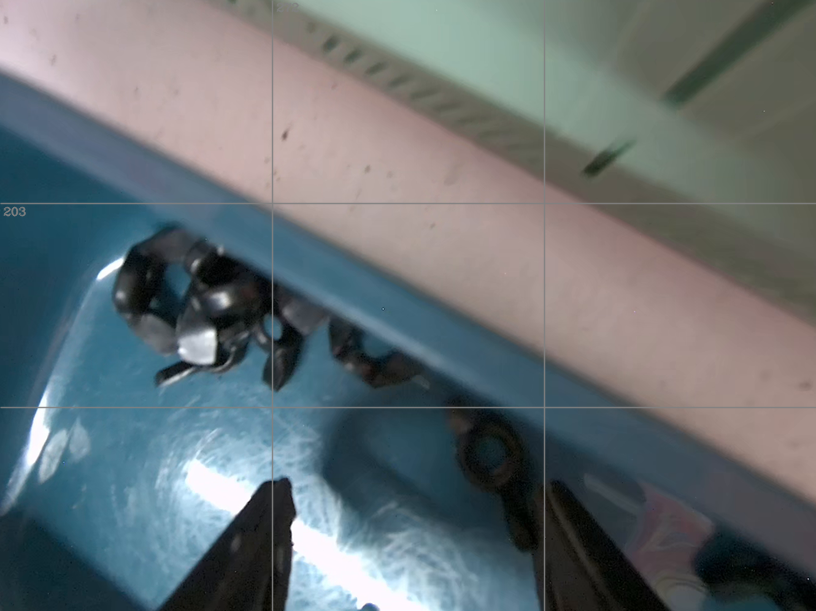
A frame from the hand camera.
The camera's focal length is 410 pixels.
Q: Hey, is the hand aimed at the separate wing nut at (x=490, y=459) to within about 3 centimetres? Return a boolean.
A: True
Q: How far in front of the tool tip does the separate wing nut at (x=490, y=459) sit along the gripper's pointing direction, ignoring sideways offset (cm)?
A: 1.1
